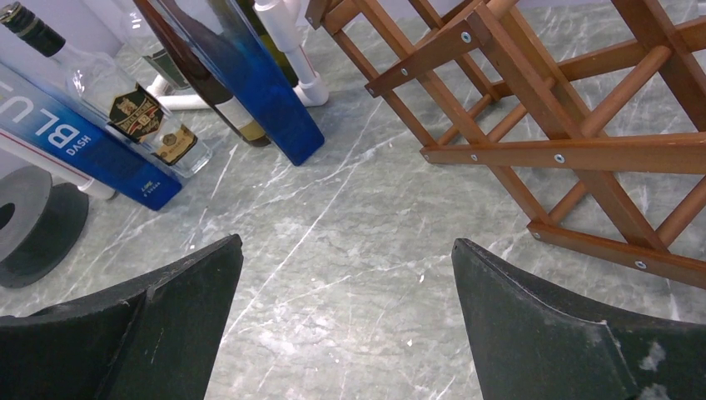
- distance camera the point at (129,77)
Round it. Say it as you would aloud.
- Eighteen inches.
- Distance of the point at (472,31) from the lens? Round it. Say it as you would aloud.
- Nine inches.
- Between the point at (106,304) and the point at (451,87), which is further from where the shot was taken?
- The point at (451,87).
